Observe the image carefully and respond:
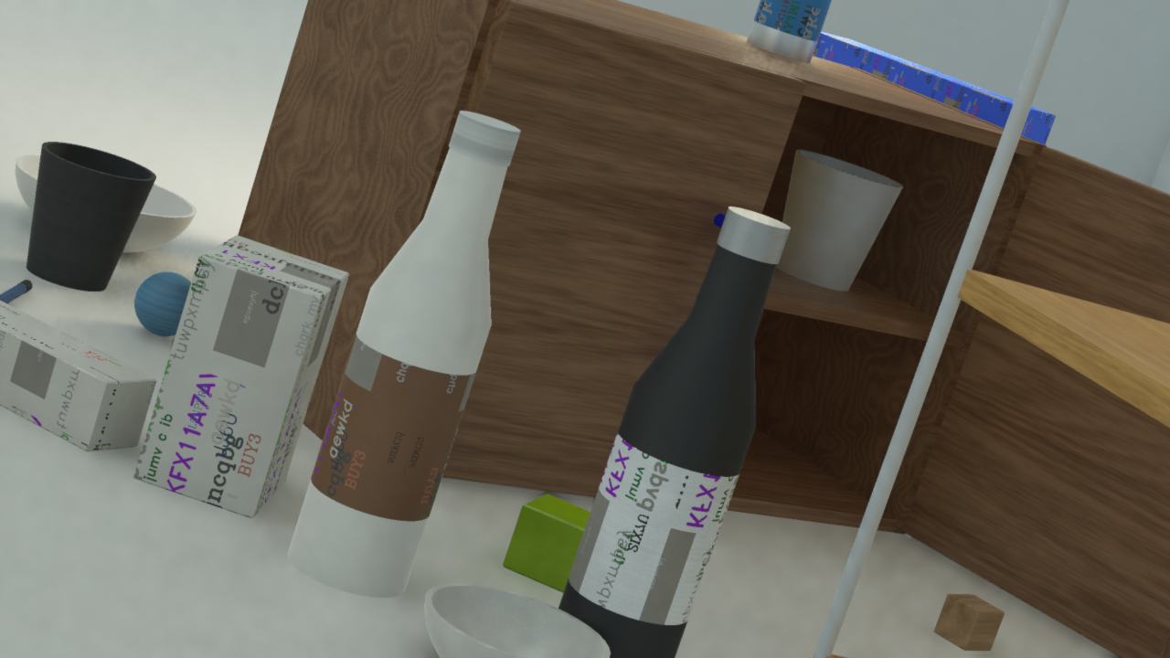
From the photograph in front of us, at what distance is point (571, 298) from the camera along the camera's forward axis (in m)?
1.368

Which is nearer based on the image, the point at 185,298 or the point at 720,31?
the point at 185,298

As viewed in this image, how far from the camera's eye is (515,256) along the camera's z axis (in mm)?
1337

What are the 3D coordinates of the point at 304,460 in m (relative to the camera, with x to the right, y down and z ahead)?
(-0.155, 0.072, 1.317)

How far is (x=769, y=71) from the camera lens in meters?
1.391

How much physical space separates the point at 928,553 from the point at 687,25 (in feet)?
1.250

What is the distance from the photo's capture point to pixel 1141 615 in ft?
4.761

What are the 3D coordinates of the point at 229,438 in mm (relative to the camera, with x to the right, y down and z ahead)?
(-176, 54, 1183)

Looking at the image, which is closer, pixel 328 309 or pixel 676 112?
pixel 328 309

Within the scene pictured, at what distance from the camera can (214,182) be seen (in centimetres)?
200.9

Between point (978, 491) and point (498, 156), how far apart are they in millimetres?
563

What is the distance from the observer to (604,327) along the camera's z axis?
1.387m

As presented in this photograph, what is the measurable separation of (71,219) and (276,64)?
1372 mm

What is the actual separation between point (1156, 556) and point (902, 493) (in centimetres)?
19.8

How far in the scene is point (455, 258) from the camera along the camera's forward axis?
1109 millimetres

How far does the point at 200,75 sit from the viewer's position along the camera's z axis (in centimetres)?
256.7

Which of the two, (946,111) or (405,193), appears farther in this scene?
(946,111)
